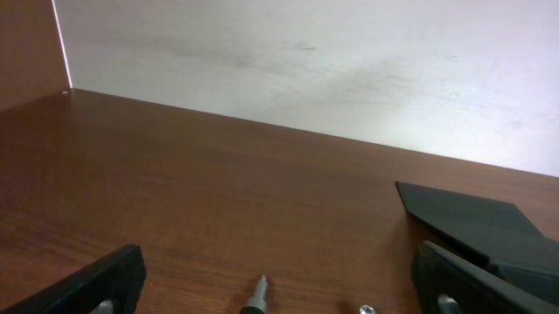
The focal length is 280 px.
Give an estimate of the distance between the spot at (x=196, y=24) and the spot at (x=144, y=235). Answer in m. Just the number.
0.422
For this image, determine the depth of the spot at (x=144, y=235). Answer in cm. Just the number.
31.2
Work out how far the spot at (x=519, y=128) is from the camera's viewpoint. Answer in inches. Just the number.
22.6
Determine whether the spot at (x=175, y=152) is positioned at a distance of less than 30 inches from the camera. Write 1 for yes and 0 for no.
1
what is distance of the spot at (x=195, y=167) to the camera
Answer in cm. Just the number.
44.5
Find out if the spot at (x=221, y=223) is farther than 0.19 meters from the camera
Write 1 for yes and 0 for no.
1
